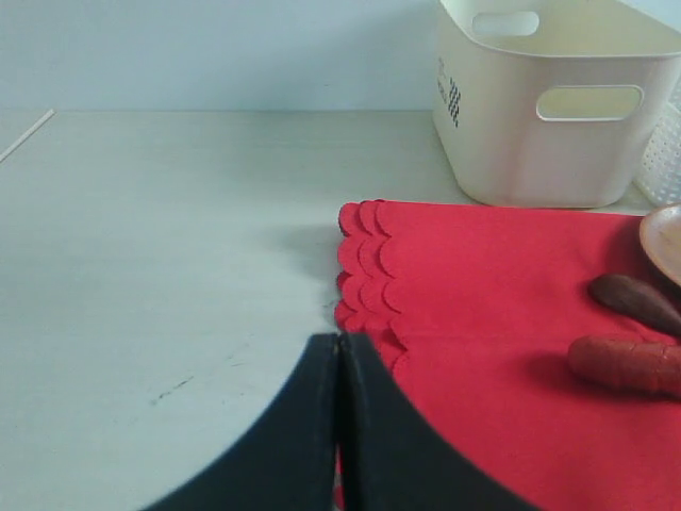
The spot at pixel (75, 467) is 0 mm above the work surface.
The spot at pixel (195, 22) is 107 mm above the work surface.
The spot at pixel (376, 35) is 92 mm above the work surface.
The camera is 266 mm above the work surface.
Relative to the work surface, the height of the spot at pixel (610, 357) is 28 mm.
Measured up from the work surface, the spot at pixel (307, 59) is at 65 mm.
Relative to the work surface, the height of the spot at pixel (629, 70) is 133 mm.
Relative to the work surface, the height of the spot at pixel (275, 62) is 61 mm.
